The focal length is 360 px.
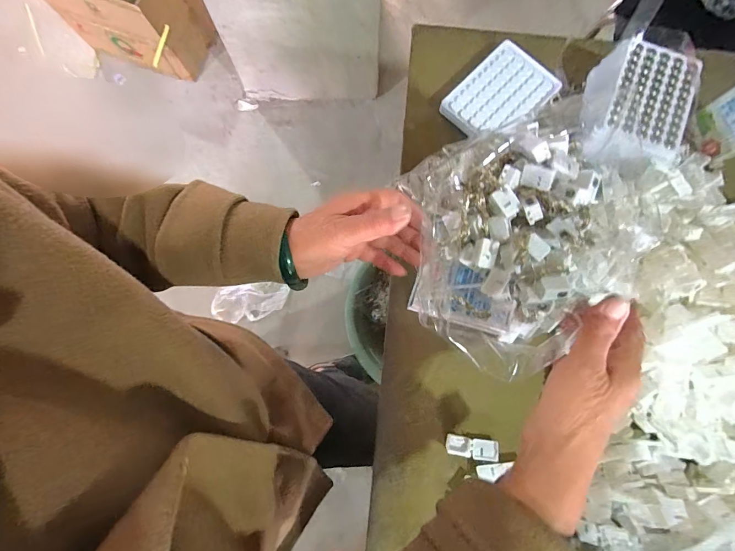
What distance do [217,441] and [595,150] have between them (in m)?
0.465

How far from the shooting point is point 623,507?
367 millimetres

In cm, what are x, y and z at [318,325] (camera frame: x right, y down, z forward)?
(-14.8, 14.9, 108.0)

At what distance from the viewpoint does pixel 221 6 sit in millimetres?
908

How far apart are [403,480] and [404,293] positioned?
203mm

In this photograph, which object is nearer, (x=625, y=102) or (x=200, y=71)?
(x=625, y=102)

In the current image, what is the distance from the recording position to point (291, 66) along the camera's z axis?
110.1cm

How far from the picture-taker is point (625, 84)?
40.6 cm

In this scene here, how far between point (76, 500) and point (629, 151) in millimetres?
533

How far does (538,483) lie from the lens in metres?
0.236

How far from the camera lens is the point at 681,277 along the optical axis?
357 millimetres

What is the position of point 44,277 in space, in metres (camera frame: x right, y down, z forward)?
(-0.163, 0.001, 0.182)

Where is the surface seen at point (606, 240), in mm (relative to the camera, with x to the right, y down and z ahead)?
(260, -38, 391)

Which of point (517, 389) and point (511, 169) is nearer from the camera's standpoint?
point (511, 169)

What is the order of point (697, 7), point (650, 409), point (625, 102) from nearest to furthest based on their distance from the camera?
point (650, 409) → point (625, 102) → point (697, 7)

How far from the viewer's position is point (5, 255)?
0.172 m

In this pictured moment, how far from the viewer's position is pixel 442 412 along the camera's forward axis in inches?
15.91

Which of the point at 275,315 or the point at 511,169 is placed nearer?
the point at 511,169

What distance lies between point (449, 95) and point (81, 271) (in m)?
0.423

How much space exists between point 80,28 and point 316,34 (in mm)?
807

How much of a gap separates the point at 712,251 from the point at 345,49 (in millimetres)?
1005

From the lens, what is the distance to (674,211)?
0.399 metres

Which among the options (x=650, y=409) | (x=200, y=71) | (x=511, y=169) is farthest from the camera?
(x=200, y=71)
